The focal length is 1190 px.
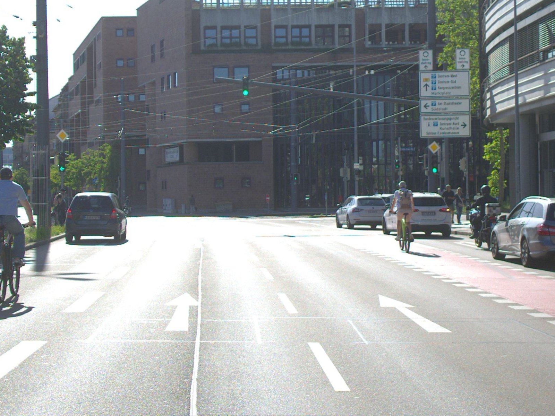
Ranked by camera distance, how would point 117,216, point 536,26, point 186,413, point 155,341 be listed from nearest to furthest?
point 186,413 < point 155,341 < point 117,216 < point 536,26

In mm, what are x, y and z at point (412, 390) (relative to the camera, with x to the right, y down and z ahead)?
(1055, 1418, 9318)

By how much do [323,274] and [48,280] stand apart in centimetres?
534

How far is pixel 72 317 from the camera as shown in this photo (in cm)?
1452

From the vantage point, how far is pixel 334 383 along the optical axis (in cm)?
964

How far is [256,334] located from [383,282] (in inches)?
309

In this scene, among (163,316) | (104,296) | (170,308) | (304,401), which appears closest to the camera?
(304,401)

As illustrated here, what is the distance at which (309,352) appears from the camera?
11.6 metres

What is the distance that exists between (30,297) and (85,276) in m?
4.42

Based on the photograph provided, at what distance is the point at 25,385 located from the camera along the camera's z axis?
938 centimetres

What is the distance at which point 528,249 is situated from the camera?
1022 inches

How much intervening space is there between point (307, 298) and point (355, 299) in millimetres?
708

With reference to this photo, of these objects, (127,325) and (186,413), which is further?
(127,325)

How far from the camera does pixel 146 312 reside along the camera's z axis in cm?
1513

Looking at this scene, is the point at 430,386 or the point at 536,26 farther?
the point at 536,26

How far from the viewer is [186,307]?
15.8m

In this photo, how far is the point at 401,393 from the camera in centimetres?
923

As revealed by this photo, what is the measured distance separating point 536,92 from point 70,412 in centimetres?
3625

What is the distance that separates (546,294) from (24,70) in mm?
18086

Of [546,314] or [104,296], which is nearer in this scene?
[546,314]

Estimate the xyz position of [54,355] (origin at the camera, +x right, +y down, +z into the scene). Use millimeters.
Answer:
(-2092, 1379, 11131)

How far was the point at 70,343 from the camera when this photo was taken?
39.4ft

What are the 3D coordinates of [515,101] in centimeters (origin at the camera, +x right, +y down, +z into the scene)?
(1039, -463, 5208)
